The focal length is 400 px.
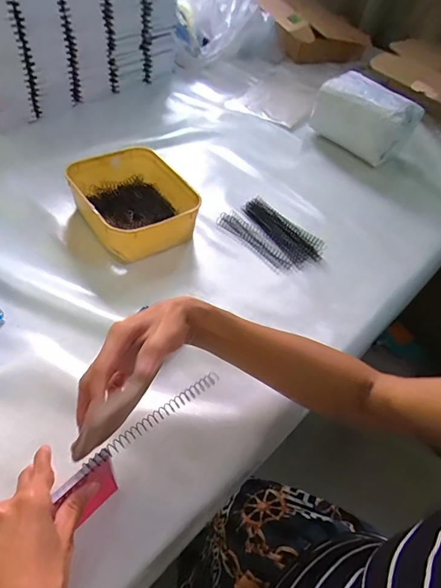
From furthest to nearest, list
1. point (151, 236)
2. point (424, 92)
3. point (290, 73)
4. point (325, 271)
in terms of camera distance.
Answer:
point (290, 73), point (424, 92), point (325, 271), point (151, 236)

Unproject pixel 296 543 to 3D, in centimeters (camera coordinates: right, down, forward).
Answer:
(9.5, 31.4, 48.5)

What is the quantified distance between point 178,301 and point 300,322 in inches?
9.21

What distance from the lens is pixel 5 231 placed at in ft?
1.997

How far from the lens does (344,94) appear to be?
2.848ft

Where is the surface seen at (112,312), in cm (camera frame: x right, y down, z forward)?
(-14.8, 2.5, 53.6)

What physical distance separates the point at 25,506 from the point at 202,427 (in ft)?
0.647

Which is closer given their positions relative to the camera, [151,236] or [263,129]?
[151,236]

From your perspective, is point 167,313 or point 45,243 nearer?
point 167,313

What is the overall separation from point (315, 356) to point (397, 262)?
0.374 metres

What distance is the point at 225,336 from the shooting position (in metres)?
0.420

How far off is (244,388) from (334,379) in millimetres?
109

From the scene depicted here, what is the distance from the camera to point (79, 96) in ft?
3.009

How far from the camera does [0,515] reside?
25.2 cm

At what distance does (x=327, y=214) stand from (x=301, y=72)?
0.644 meters

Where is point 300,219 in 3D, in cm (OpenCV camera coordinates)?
(13.9, -12.8, 71.3)

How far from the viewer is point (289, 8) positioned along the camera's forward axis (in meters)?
1.200

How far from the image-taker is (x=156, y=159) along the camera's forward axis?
0.686 m

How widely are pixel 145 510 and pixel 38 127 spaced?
2.659 feet

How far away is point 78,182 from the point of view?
663mm

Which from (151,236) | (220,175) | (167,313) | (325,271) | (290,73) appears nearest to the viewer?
(167,313)

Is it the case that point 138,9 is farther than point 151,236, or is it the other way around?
point 138,9

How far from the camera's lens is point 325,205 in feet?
2.521
